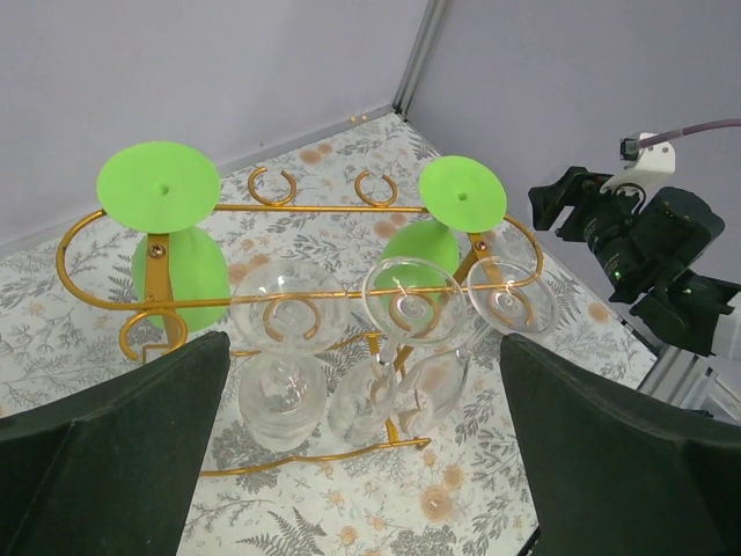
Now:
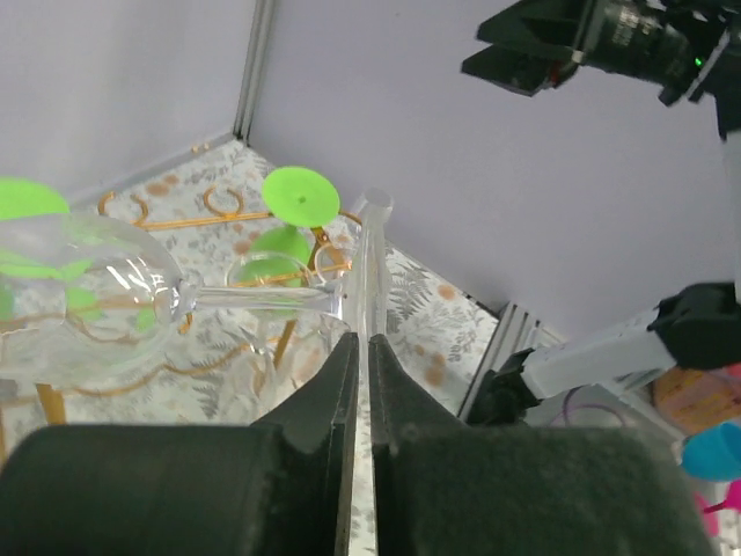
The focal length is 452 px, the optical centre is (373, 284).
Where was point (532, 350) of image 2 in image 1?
[705, 412]
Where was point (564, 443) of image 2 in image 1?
on the gripper
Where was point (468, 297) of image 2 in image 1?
[623, 322]
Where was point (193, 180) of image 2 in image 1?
[346, 151]
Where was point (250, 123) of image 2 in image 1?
[411, 98]
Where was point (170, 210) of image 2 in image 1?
[319, 179]
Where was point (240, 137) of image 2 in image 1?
[399, 110]
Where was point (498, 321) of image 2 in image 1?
[657, 359]
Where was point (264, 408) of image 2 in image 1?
[377, 403]
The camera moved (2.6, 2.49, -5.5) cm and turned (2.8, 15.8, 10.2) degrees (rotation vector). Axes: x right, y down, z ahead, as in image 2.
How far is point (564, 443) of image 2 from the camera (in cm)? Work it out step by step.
In image 1: it moves with the camera, so can't triangulate
Depth ≈ 3.4 cm
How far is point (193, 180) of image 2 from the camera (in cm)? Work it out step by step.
In image 1: (346, 151)
Lens distortion: small
Corrected for the turn = (346, 151) rotated by (-2.8, -15.8, -10.2) degrees = (194, 186)
Disparity in y = 186 - 180 = 6 px, too small to triangulate
Depth ≈ 88.2 cm
